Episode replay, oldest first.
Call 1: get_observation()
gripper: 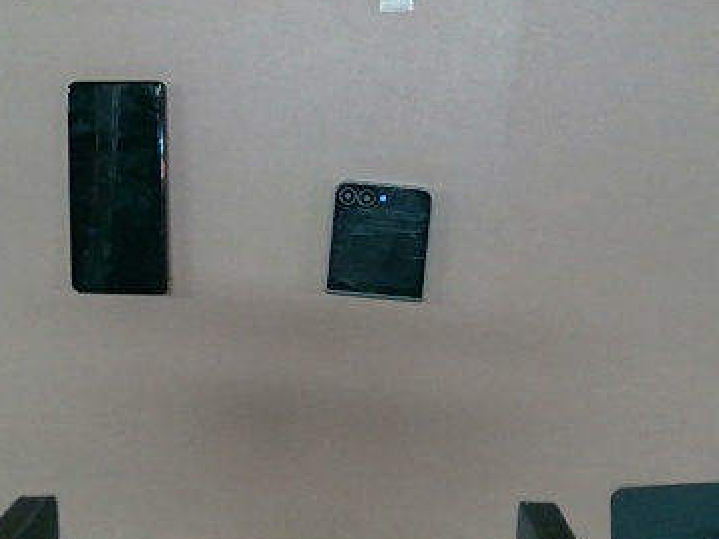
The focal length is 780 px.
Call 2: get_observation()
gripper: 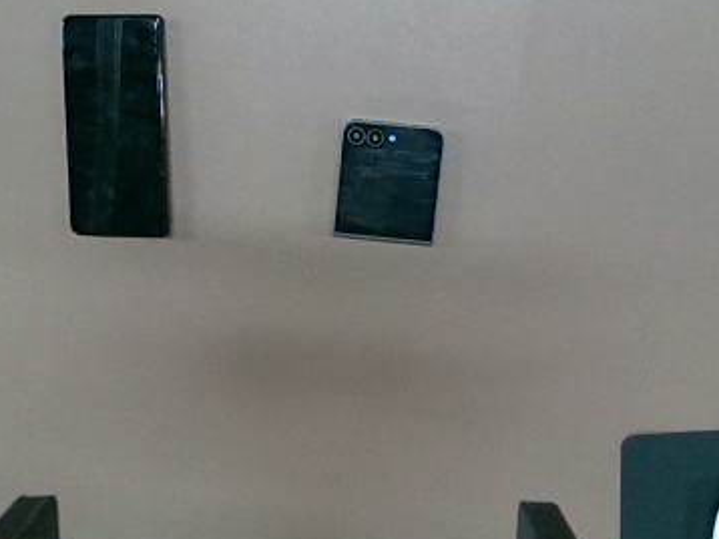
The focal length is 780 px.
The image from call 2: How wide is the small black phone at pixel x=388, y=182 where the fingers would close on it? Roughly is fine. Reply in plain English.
I'd say 7 centimeters.

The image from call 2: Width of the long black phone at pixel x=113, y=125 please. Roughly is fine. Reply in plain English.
My estimate is 7 centimeters.

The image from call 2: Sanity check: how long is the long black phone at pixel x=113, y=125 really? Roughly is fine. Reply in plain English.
close to 16 centimeters

